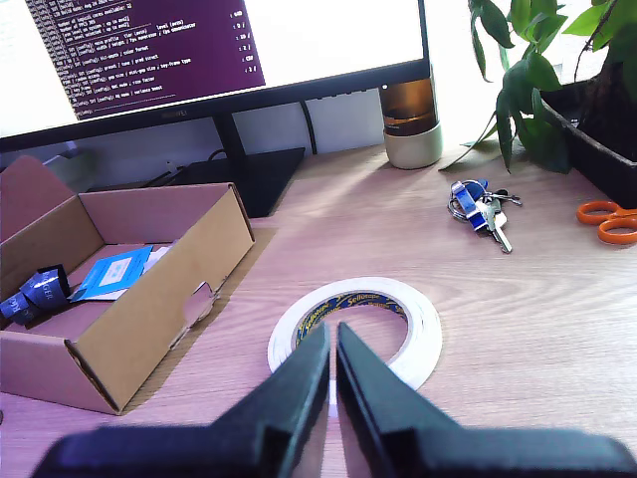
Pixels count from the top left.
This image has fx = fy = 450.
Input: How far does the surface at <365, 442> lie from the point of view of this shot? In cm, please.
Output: Looks like 8.6 cm.
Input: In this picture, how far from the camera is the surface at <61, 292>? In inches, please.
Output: About 16.5 in from the camera.
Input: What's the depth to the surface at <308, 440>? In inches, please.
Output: It's 3.6 in away.
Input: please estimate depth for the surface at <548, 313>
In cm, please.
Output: I'd say 29.4 cm.
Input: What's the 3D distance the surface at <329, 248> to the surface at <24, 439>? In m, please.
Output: I get 0.269 m.
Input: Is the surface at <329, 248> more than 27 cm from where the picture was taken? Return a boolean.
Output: True
